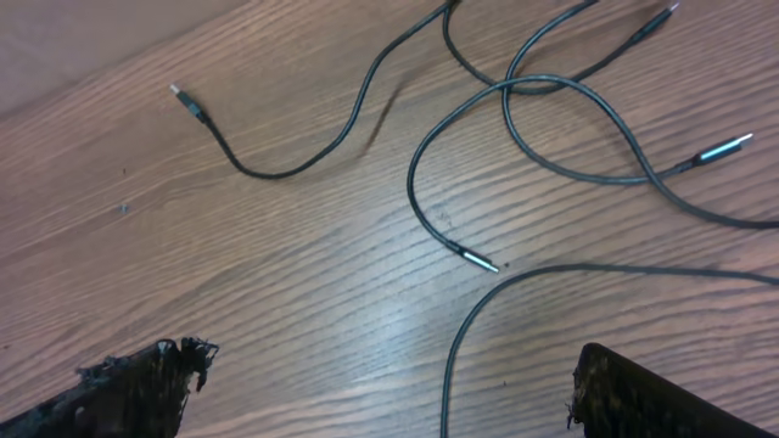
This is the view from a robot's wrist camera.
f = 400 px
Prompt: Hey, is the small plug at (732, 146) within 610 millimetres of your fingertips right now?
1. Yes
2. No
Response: 1. Yes

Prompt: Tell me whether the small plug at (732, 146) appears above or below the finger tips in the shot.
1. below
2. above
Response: 2. above

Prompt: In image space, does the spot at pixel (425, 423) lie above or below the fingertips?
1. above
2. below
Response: 2. below

